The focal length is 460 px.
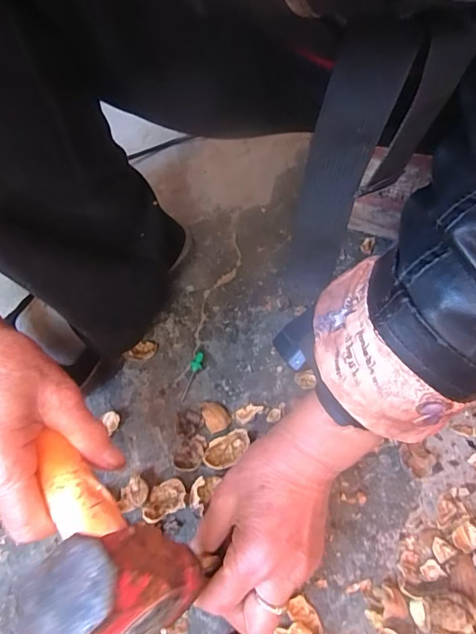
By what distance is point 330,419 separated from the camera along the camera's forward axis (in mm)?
255

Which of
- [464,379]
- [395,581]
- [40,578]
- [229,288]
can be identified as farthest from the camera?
[229,288]

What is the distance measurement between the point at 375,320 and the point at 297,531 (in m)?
0.12

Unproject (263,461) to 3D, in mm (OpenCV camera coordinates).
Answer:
(16, 84, 271)

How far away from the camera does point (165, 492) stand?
0.33 meters

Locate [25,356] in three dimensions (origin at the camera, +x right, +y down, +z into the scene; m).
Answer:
(-0.110, 0.020, 0.253)

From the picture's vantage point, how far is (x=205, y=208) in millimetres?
470

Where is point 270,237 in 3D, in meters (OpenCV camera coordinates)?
(0.032, -0.077, 0.441)

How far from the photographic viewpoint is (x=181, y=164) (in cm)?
50.5

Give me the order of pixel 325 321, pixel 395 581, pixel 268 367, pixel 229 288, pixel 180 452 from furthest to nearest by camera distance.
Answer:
pixel 229 288, pixel 268 367, pixel 180 452, pixel 395 581, pixel 325 321

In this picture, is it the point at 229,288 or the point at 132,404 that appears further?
the point at 229,288

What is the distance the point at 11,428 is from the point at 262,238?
0.916 ft

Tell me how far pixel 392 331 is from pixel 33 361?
7.31 inches

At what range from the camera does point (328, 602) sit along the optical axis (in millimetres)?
288

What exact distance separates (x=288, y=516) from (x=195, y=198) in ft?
1.08

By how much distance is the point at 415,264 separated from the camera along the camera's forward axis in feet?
0.68

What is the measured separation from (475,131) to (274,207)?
0.926 feet

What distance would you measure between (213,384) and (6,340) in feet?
0.53

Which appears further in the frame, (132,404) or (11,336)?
(132,404)

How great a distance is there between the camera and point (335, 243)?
0.934 feet

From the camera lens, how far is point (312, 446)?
0.860 ft

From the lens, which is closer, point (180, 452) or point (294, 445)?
point (294, 445)

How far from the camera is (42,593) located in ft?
0.60
